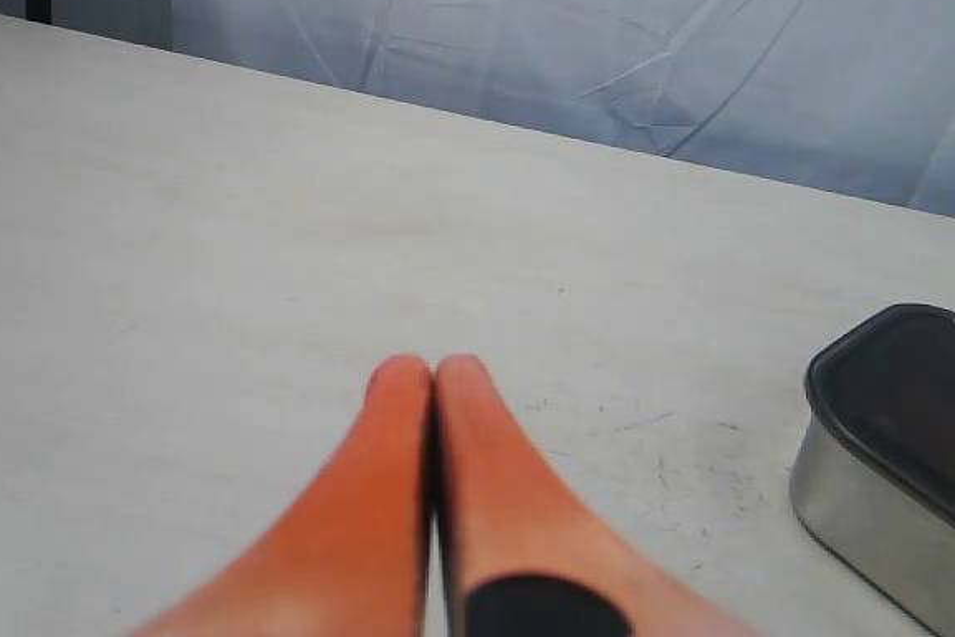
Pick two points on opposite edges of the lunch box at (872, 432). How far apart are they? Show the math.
Real size ≈ 12.5 cm
Edge pixels: (872, 316), (872, 586)
Size in pixels = 586 - 316 = 270 px
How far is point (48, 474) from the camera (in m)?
0.326
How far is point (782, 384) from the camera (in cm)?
45.8
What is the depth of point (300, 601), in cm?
6.2
